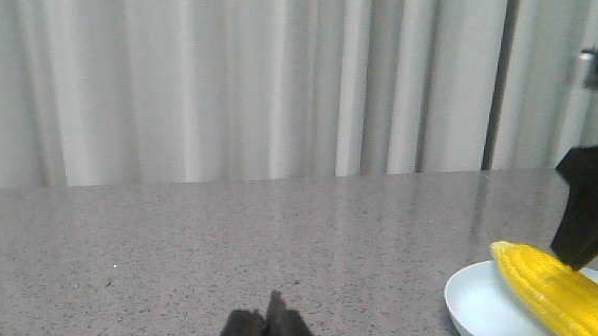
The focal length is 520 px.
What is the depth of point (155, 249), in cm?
57.2
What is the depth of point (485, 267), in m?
0.491
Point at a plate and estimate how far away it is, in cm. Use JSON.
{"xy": [490, 318], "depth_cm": 43.6}
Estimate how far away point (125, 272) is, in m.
0.525
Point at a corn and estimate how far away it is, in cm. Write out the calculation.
Location: (567, 300)
Edge pixels: (539, 319), (580, 273)
Span in pixels = sqrt((580 - 539)^2 + (319 - 273)^2) = 62 px
Actual span: about 5.0 cm
Depth = focal length * actual span / span in pixels = 520 * 5.0 / 62 = 41.9 cm
